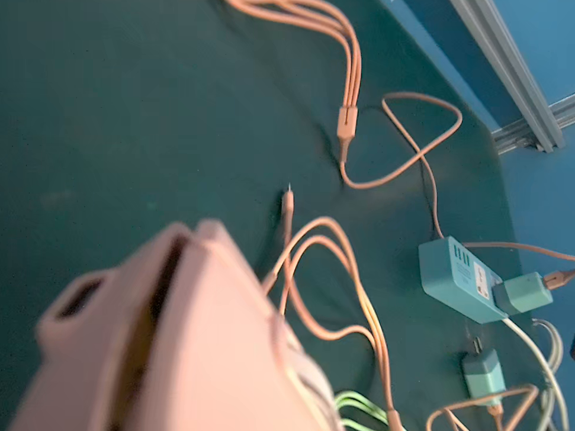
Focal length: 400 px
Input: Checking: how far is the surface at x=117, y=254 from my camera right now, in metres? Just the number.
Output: 0.166
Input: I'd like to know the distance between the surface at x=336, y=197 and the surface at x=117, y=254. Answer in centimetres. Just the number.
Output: 18.1
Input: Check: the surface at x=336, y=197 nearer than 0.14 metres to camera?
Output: no
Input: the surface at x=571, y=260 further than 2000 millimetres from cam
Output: no
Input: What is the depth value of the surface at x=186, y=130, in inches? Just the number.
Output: 8.5
